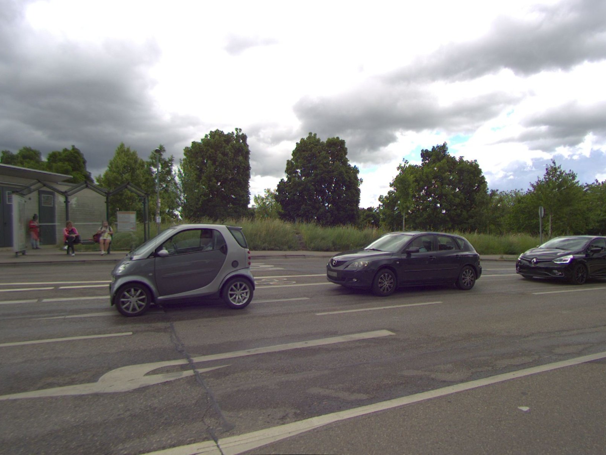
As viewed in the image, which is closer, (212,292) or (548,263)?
(212,292)

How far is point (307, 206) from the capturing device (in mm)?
30374

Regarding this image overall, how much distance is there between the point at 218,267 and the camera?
682 centimetres

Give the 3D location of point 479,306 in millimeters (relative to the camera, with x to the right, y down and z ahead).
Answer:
(3313, 1425, 7053)

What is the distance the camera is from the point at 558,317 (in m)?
6.32

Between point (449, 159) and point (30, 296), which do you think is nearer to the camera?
point (30, 296)

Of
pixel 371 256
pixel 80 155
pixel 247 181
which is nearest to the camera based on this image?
pixel 371 256

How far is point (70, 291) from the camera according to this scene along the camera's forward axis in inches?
304

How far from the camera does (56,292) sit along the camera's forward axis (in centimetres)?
744

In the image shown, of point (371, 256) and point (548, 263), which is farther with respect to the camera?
point (548, 263)

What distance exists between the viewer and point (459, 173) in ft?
118

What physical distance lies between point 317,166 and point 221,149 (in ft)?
26.5

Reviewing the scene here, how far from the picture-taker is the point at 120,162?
3351cm

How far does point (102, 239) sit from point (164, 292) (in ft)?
35.2

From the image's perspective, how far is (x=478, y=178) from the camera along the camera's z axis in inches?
1366

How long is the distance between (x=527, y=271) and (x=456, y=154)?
2541cm

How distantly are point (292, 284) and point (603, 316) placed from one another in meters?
6.07

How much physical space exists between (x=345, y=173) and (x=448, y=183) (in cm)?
884

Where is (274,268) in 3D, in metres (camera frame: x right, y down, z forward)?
(-0.92, 1.27, 11.98)

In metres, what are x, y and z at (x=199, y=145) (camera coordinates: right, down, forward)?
(-8.56, -6.50, 30.74)

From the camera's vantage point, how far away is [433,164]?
33.4 m

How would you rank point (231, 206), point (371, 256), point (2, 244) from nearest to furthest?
point (371, 256)
point (2, 244)
point (231, 206)

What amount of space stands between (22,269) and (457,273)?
12.1m
